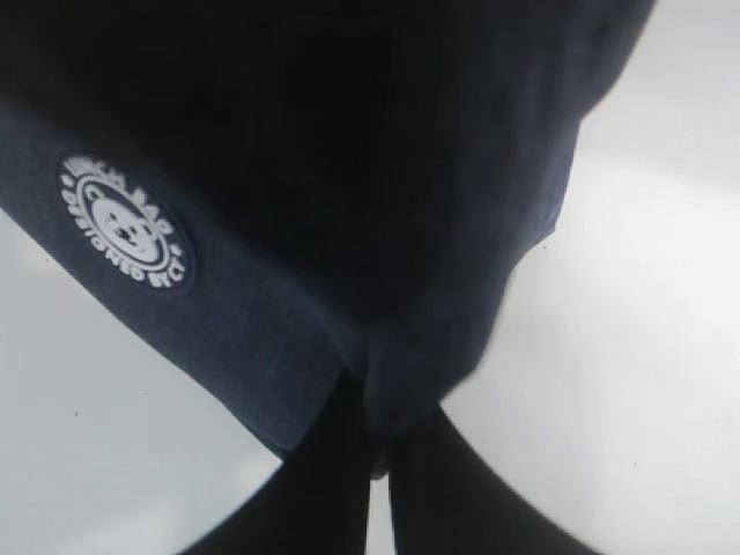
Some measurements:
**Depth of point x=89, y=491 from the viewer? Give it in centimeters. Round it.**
19 centimeters.

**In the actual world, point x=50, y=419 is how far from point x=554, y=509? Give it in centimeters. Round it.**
17 centimeters.

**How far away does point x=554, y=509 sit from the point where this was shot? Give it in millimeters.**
188 millimeters.

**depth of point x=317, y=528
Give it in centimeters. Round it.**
6 centimeters.

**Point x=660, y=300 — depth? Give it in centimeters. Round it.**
21 centimeters.

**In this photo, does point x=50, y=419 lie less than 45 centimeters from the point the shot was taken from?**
Yes.

